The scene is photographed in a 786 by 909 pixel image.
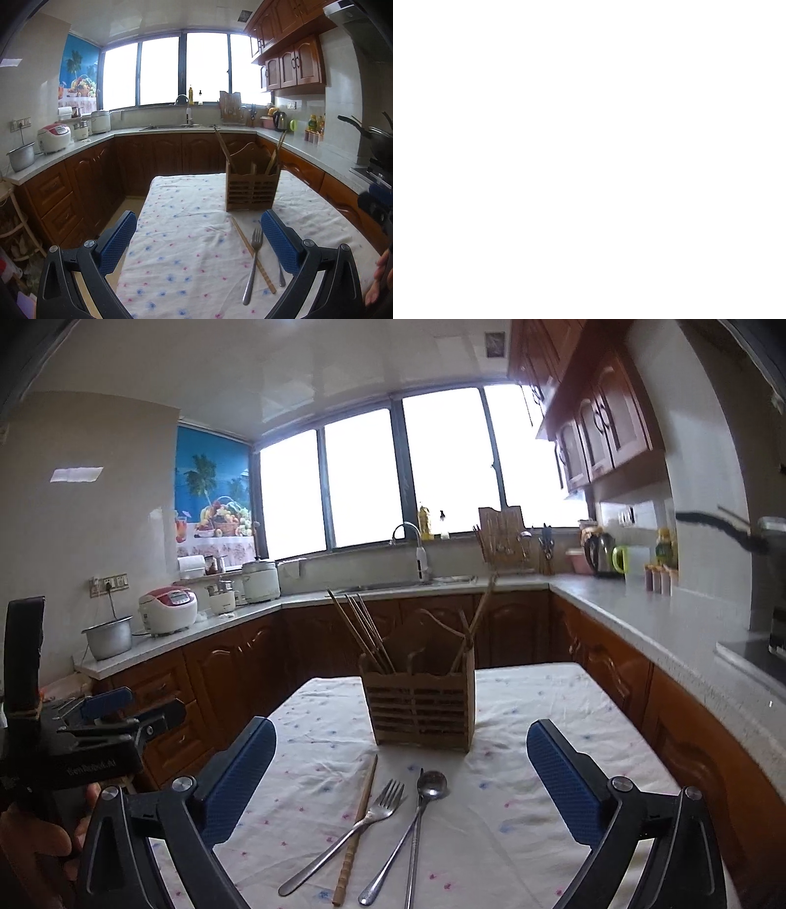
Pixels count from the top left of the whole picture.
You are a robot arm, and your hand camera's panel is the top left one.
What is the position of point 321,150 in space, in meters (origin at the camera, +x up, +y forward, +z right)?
(0.112, 0.718, 0.778)

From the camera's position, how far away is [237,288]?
0.196 metres

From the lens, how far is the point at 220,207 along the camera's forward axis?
0.437 meters

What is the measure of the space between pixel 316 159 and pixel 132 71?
236.6 cm

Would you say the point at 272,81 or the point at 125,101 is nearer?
the point at 272,81

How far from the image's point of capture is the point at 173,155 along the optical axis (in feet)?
4.717

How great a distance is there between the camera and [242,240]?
308mm

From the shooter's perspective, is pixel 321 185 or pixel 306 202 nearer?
pixel 306 202

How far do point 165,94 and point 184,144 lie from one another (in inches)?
39.18

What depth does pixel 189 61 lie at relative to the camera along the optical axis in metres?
1.722

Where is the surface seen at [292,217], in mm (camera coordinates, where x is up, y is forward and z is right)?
(-144, 360, 268)

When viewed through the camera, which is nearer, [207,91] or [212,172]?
[212,172]

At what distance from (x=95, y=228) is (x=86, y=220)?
160 mm

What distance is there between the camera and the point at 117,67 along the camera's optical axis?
168.5cm

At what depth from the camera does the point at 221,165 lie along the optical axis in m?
1.478

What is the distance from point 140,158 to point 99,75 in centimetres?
167.7

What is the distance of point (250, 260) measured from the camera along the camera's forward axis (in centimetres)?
25.4
